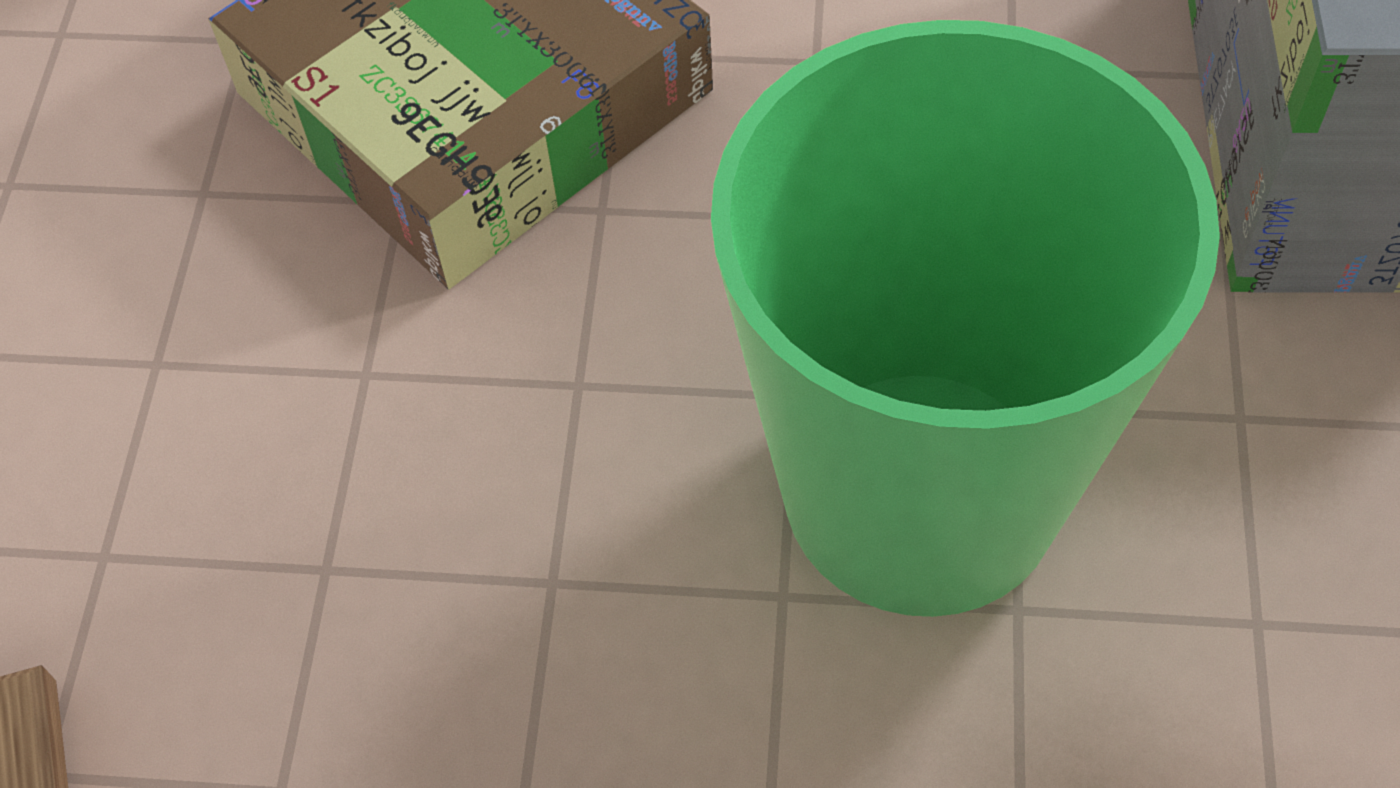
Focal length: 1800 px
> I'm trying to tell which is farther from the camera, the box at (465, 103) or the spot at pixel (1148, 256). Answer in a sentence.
Out of the box at (465, 103) and the spot at pixel (1148, 256), the one further from the camera is the box at (465, 103).
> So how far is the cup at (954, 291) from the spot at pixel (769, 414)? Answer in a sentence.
The cup at (954, 291) and the spot at pixel (769, 414) sit about 2.6 in from each other.
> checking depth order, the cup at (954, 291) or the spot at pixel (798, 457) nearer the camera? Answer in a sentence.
Between the cup at (954, 291) and the spot at pixel (798, 457), the one closer to the camera is the spot at pixel (798, 457).
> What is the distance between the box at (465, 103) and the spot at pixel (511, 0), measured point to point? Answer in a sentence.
The direct distance between the box at (465, 103) and the spot at pixel (511, 0) works out to 1.2 in.
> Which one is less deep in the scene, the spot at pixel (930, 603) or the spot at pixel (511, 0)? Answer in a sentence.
Comparing the spot at pixel (930, 603) with the spot at pixel (511, 0), the nearer to the camera is the spot at pixel (930, 603).
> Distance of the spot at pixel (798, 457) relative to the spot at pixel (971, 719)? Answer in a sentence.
As the crow flies, the spot at pixel (971, 719) to the spot at pixel (798, 457) is 2.8 in.
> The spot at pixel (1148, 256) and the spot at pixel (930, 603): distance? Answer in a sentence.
Between the spot at pixel (1148, 256) and the spot at pixel (930, 603), the distance is 3.2 in.
